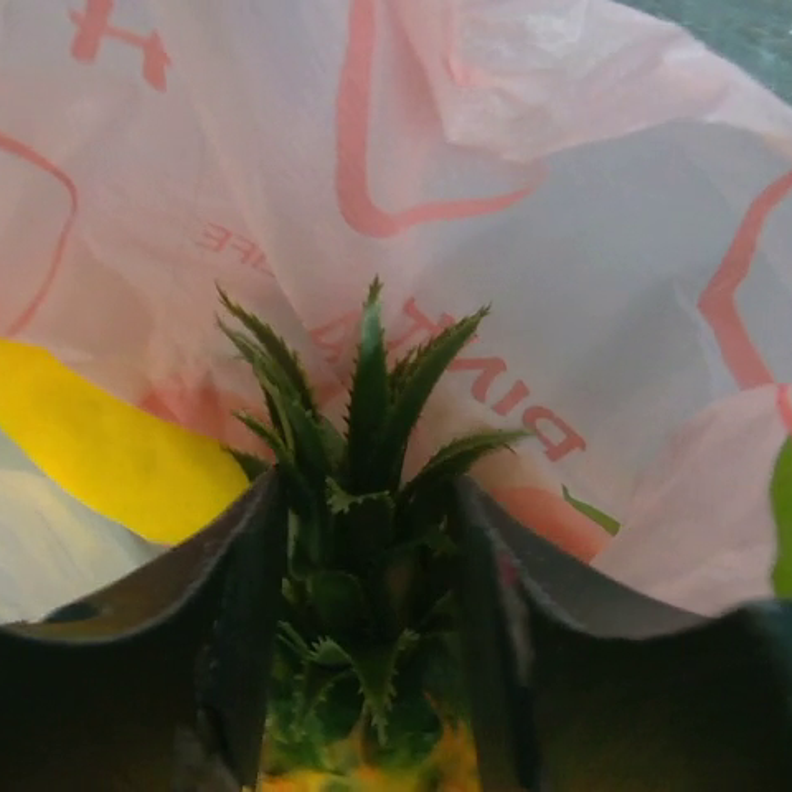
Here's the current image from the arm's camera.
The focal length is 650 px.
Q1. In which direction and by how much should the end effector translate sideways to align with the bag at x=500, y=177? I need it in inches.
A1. right 1.9

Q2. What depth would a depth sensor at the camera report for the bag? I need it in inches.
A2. 9.1

